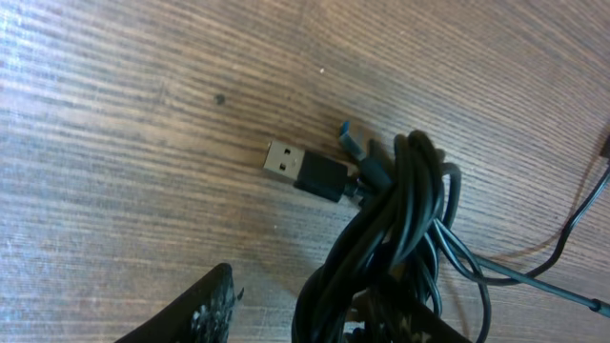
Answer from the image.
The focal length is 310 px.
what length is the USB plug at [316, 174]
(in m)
0.03 m
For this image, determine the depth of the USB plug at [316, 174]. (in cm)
11 cm
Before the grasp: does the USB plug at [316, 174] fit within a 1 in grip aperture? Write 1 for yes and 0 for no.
1
